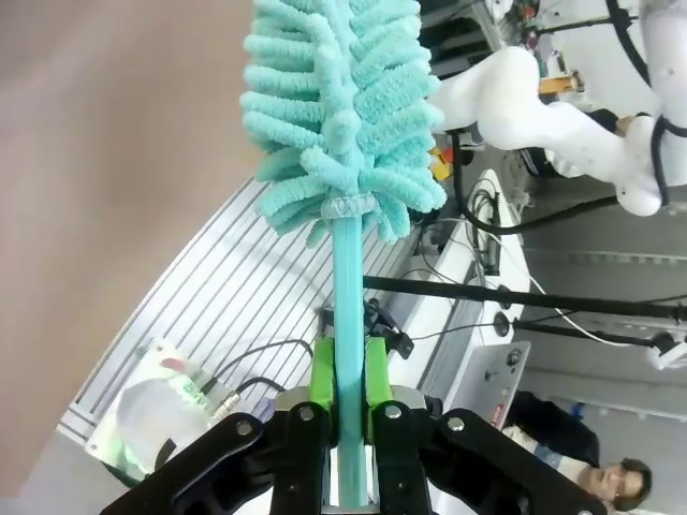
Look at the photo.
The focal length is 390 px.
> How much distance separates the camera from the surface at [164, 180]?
about 443 millimetres
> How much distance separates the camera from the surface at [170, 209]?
about 453 millimetres
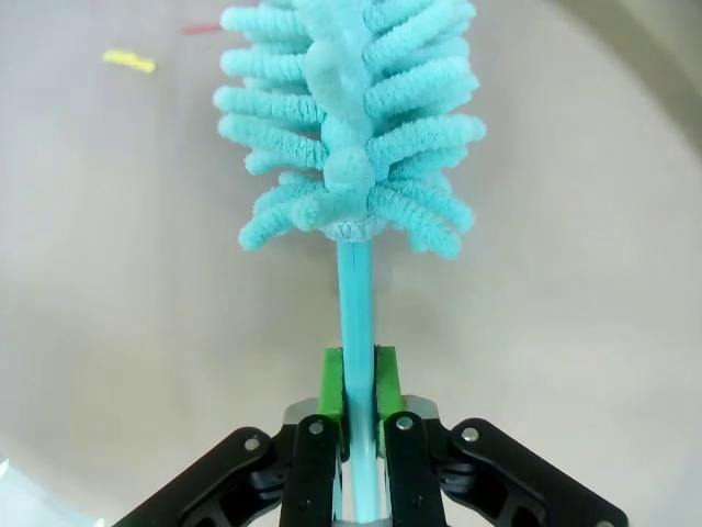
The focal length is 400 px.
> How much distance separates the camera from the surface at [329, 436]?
about 99 millimetres
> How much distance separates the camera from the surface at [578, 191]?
about 179 millimetres
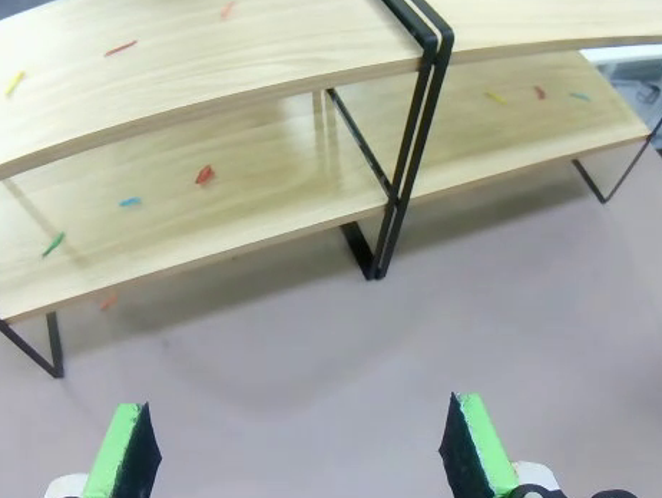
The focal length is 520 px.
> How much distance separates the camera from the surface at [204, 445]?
about 527 millimetres
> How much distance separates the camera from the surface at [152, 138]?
about 535 millimetres
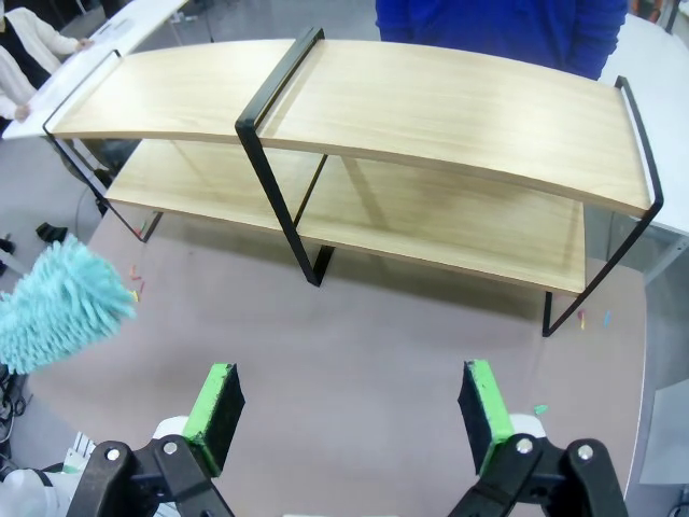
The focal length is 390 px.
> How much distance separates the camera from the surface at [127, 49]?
about 1299 millimetres
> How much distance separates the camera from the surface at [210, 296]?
about 687 millimetres
